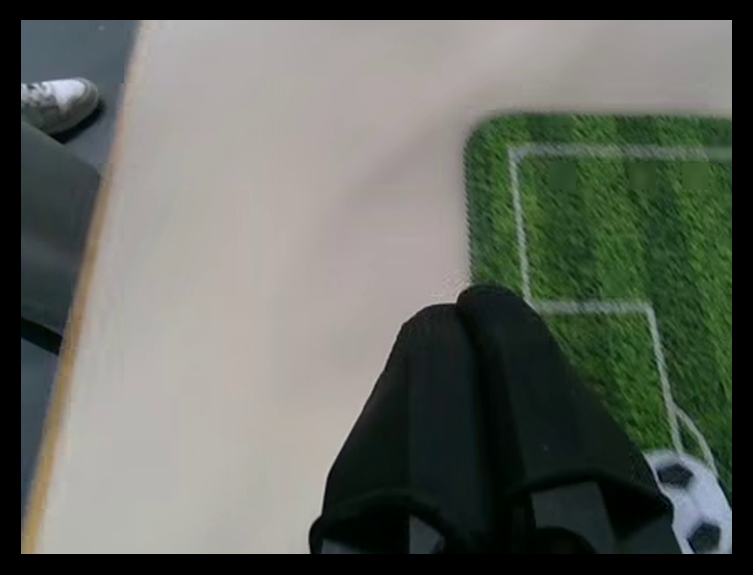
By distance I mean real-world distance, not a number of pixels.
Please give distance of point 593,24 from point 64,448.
approx. 19.4 centimeters

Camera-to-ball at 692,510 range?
approx. 13.6 centimeters

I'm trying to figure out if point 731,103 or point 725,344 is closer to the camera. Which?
point 725,344

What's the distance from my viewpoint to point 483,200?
approx. 17.6 centimeters

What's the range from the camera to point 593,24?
approx. 20.9 centimeters

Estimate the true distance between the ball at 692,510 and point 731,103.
approx. 12.5 centimeters

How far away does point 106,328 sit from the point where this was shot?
approx. 16.1 centimeters

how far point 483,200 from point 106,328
approx. 9.9 centimeters

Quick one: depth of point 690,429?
approx. 14.6 centimeters

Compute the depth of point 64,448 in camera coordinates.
approx. 14.7 centimeters

